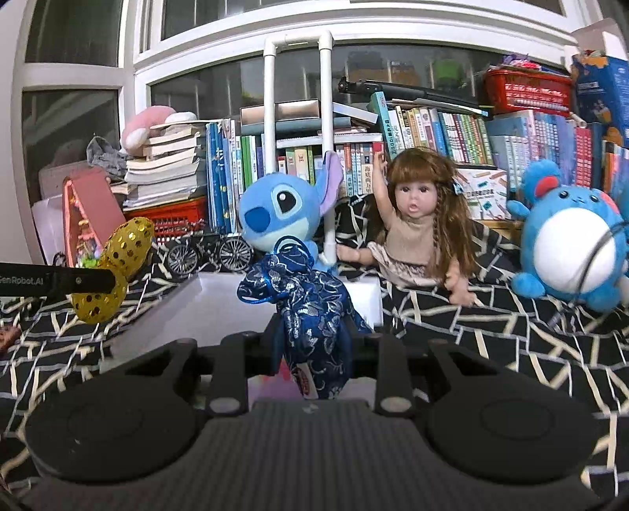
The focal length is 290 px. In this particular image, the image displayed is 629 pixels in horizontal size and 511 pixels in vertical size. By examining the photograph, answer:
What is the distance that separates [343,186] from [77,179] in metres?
0.551

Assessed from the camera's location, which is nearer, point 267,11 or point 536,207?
point 536,207

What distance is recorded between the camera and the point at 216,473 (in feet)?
0.129

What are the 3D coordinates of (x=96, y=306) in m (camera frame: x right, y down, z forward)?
(-0.185, 0.048, 0.200)

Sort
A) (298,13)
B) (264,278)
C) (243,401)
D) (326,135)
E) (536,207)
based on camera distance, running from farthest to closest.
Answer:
1. (298,13)
2. (326,135)
3. (536,207)
4. (264,278)
5. (243,401)

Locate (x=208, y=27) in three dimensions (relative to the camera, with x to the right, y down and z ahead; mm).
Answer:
(-298, -650, 626)

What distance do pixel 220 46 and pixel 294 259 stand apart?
31.17 inches

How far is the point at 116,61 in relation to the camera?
2.140 ft

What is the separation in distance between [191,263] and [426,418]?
58.4 centimetres

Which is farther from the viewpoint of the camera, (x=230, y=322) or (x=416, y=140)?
(x=416, y=140)

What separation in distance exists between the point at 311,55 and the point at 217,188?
49.7cm

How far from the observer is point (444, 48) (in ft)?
1.972

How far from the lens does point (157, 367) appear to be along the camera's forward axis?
0.263 feet

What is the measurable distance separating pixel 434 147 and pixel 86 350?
2.338 ft

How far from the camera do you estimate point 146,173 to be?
1.818ft

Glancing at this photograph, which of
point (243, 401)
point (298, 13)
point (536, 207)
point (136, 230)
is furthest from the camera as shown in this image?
point (298, 13)

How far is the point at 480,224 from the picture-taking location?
47.8 centimetres

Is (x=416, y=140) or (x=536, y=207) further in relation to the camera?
(x=416, y=140)

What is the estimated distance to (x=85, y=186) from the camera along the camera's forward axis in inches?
18.28

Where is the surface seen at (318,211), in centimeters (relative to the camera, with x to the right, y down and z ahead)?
(1.1, -6.3, 46.1)

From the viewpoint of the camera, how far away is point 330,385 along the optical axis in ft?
0.434

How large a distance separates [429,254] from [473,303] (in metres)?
0.107

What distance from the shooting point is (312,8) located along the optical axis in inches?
22.09
